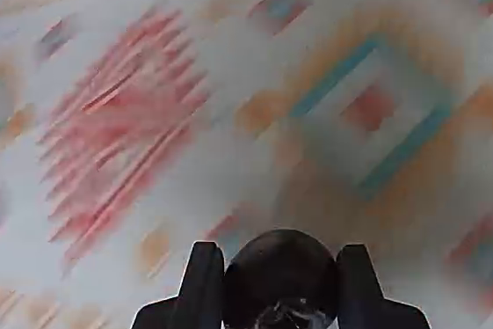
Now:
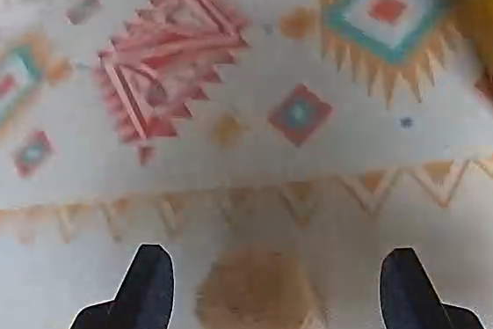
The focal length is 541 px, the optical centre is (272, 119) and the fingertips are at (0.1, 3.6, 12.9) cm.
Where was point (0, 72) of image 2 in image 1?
[347, 79]
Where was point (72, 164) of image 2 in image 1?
out of view
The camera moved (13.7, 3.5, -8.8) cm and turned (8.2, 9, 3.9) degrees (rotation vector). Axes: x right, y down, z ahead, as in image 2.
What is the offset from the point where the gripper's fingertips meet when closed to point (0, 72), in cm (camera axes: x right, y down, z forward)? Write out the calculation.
Match in image 1: (347, 79)
Lens distortion: too large to triangulate
Depth by eye ≈ 25.5 cm
Right of the camera ≈ -14.1 cm
Down from the camera ≈ -2.4 cm
From the fingertips = (right, down, depth) − fingertips = (-14.1, -2.4, 25.5) − (0.1, 3.6, 12.9) = (-14.2, -6.0, 12.6) cm
Between the fingers? no
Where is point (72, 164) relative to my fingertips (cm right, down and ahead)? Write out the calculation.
Match in image 1: out of view, so can't triangulate
Depth by eye ≈ 20.0 cm
Right of the camera ≈ -7.8 cm
Down from the camera ≈ 1.8 cm
From the fingertips = (right, down, depth) − fingertips = (-7.8, 1.8, 20.0) − (0.1, 3.6, 12.9) = (-7.9, -1.8, 7.1) cm
Between the fingers? no
